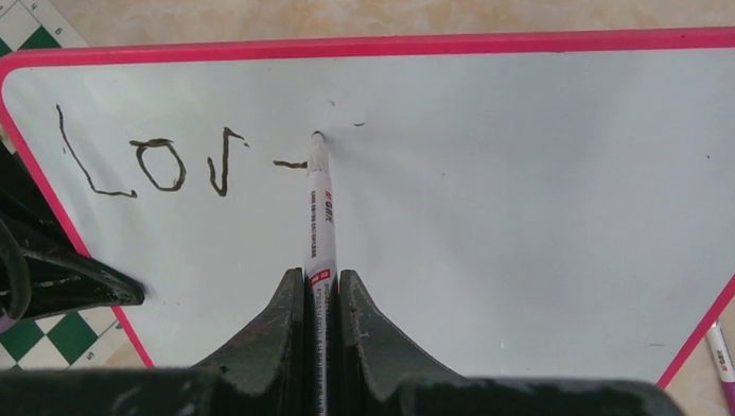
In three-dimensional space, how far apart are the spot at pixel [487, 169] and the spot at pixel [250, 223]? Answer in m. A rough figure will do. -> 0.12 meters
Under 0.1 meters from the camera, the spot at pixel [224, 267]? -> No
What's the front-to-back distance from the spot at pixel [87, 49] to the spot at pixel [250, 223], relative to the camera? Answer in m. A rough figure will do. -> 0.05 meters
